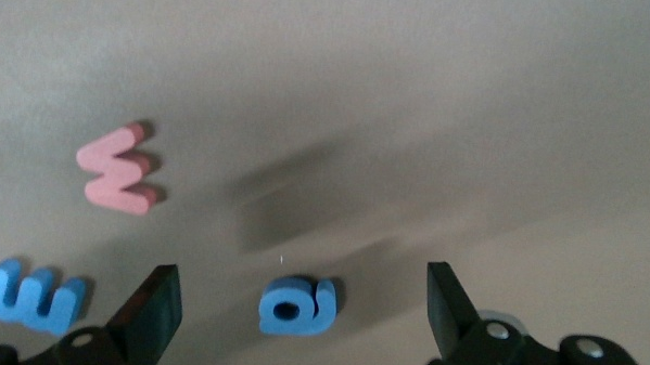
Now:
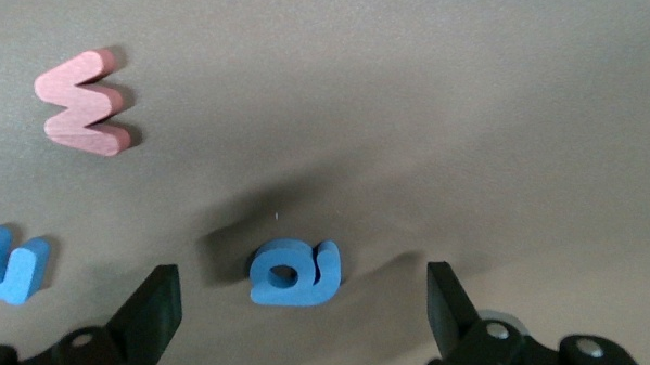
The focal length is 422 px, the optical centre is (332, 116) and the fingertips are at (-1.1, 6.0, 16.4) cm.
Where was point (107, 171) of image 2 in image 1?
[138, 226]
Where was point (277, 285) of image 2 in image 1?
[281, 318]
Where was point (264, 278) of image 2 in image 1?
[270, 313]
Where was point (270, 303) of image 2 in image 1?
[277, 333]
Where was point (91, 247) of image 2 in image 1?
[120, 285]
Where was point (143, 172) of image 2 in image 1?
[168, 224]
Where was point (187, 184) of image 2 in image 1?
[205, 234]
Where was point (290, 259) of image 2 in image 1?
[292, 297]
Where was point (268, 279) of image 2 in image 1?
[274, 313]
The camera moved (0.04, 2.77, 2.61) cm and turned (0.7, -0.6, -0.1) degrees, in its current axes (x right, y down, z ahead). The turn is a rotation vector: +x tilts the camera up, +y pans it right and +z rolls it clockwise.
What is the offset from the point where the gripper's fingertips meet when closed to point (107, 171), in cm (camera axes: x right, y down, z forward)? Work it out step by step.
Match in image 1: (138, 226)
Lens distortion: small
With the camera's turn undone = (138, 226) rotated by (-0.7, 0.6, 0.1) degrees = (143, 231)
Shift in y = 231 - 171 = 60 px
Pixels from centre = 231 - 116 = 115 px
Depth = (focal length * move down - pixels from centre * move ahead) / shift = (422 * 2.77 - 115 * 2.61) / 60 = (1168.94 - 300.15) / 60 = 868.79 / 60 = 14.5 cm
Right of the camera = (x - centre x) * depth / focal length = (107 - 332) * 14.5 / 422 = -7.7 cm
Down from the camera = (y - centre y) * depth / focal length = (171 - 116) * 14.5 / 422 = 1.9 cm
Offset = (right, down, depth) - fingertips = (-7.7, 1.9, 14.5) - (-1.1, 6.0, 16.4) = (-6.6, -4.1, -1.9) cm
Would the fingertips close on that exact spot? no
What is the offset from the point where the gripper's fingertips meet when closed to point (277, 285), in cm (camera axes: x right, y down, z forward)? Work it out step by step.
Match in image 1: (281, 318)
Lens distortion: small
With the camera's turn undone = (281, 318) rotated by (-0.7, 0.6, 0.1) degrees = (285, 324)
Shift in y = 324 - 285 = 39 px
Pixels from centre = 324 - 116 = 208 px
Depth = (focal length * move down - pixels from centre * move ahead) / shift = (422 * 2.77 - 208 * 2.61) / 39 = (1168.94 - 542.88) / 39 = 626.06 / 39 = 16.1 cm
Right of the camera = (x - centre x) * depth / focal length = (277 - 332) * 16.1 / 422 = -2.1 cm
Down from the camera = (y - centre y) * depth / focal length = (285 - 116) * 16.1 / 422 = 6.4 cm
Offset = (right, down, depth) - fingertips = (-2.1, 6.4, 16.1) - (-1.1, 6.0, 16.4) = (-1.0, 0.4, -0.3) cm
Would the fingertips close on that exact spot? yes
